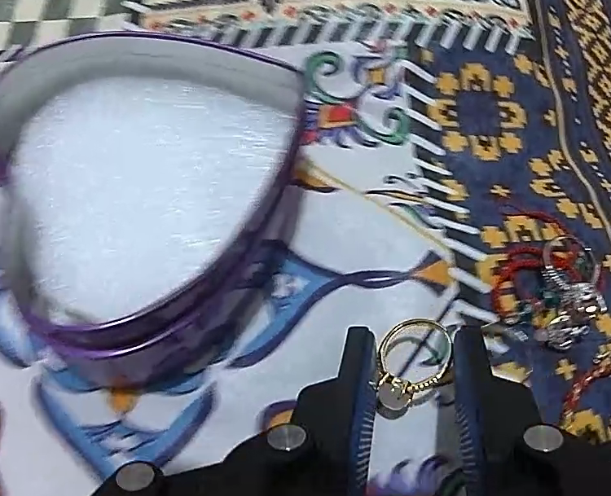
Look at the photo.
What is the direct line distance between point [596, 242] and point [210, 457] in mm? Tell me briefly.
About 148 millimeters.
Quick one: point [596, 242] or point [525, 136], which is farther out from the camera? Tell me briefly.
The farther one is point [525, 136].
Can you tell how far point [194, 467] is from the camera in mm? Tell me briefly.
110 millimeters or so.
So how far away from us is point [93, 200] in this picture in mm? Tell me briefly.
123 millimeters from the camera.
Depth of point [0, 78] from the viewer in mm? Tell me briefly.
126 millimeters.
